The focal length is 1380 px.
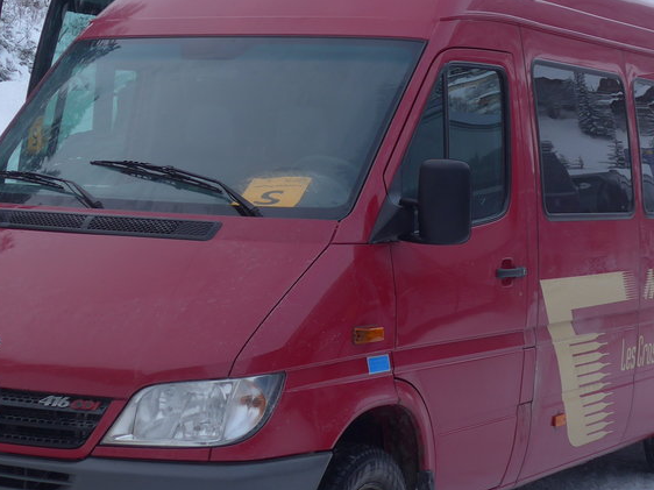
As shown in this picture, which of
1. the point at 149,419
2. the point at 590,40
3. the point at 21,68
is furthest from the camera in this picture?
the point at 21,68

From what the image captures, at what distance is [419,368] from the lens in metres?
5.14

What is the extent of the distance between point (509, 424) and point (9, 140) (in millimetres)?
2428

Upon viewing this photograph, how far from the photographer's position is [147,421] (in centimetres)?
441

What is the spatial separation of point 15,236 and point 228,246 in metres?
0.88

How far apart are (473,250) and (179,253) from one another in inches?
49.6

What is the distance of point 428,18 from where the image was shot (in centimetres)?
547

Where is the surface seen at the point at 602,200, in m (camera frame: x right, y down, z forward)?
(1.32, -0.21, 6.58)

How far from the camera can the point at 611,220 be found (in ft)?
21.8

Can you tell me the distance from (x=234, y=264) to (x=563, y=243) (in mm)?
1978

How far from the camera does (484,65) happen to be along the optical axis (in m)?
5.70

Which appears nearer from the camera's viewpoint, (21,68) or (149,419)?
(149,419)

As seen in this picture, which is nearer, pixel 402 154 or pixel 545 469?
pixel 402 154

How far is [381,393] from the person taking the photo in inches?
193

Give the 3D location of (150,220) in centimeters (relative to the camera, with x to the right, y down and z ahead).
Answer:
(-64, -9, 501)

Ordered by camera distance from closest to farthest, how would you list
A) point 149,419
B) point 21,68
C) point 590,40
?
point 149,419 < point 590,40 < point 21,68

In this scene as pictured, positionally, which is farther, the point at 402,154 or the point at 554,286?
the point at 554,286

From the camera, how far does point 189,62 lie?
18.5 feet

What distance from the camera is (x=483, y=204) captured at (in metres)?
5.58

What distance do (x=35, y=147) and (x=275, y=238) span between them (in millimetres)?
1450

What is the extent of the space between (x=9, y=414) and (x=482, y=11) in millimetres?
2556

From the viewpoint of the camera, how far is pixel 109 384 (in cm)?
441

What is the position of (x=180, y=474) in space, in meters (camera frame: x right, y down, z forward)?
(-0.46, 0.72, 4.37)
